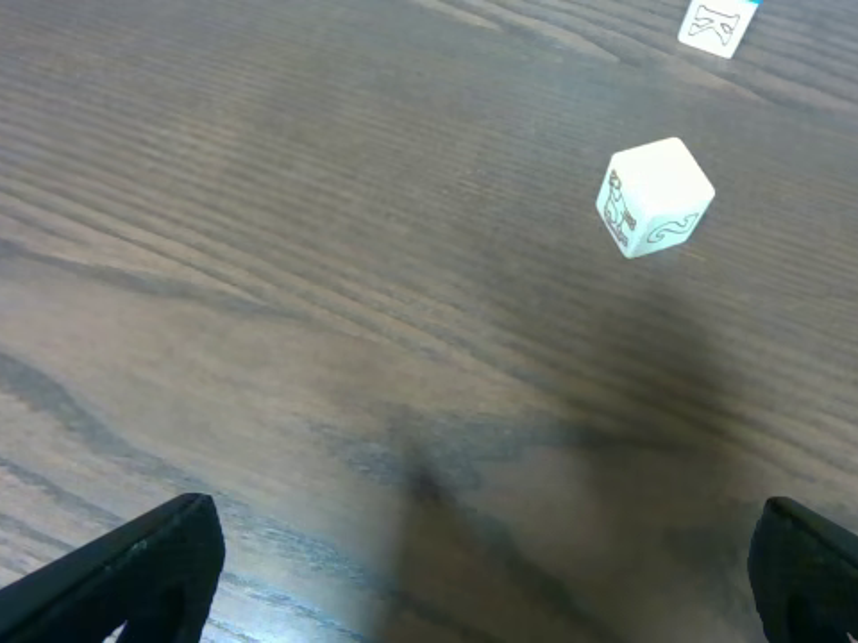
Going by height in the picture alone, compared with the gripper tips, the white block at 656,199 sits higher.
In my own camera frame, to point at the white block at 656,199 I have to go up.
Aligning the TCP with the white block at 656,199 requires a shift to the right.
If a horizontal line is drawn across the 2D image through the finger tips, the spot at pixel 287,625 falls below it.
